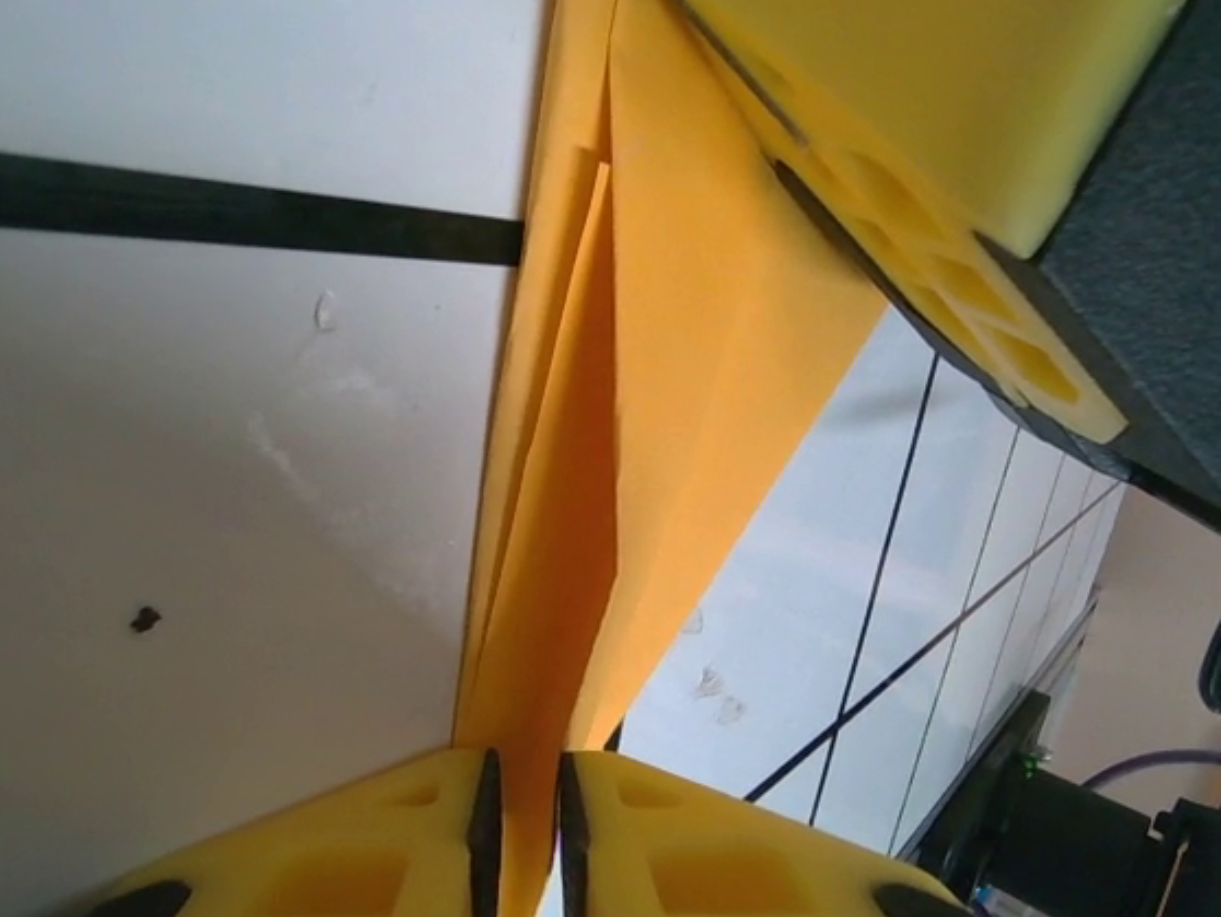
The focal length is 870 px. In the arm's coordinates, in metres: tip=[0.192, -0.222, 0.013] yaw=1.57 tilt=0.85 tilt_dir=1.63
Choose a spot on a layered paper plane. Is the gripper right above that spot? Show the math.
Layered paper plane: pixel (653, 381)
Spot straight below the gripper: (529, 788)
Offset right in the image ≈ 0.022 m
Offset up in the image ≈ 0.040 m
Image right, in the arm's axes = (cos(yaw), sin(yaw)) = (cos(1.57), sin(1.57)) = (0.001, 1.000)
Image up, in the arm's axes = (-sin(yaw), cos(yaw)) = (-1.000, 0.001)
Move = offset right × image right + offset up × image up = 0.022 × (0.001, 1.000) + 0.040 × (-1.000, 0.001) = (-0.040, 0.022) m
New position = tip + move = (0.192, -0.222) + (-0.040, 0.022) = (0.152, -0.200) m
Distance to move = √((-0.040)² + 0.022²) = 0.046 m
Lined up (within 0.02 m)? 0.046 ≥ 0.02, so no
